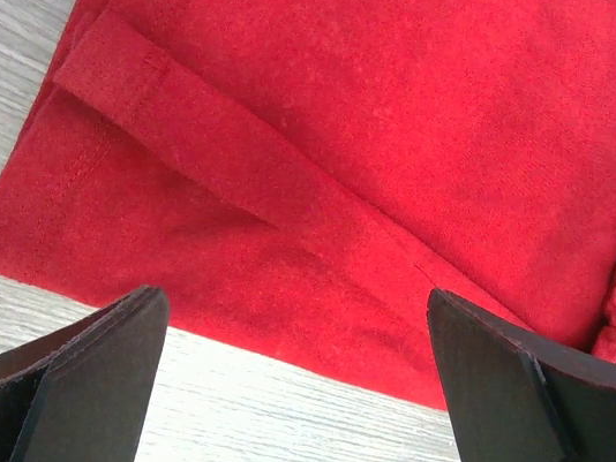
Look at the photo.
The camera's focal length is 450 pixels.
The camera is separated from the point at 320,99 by 0.20 m.
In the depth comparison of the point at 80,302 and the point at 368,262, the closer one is the point at 80,302.
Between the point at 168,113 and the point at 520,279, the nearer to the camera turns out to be the point at 168,113.
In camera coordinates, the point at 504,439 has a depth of 0.09 m.
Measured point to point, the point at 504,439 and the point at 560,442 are 0.02 m apart.
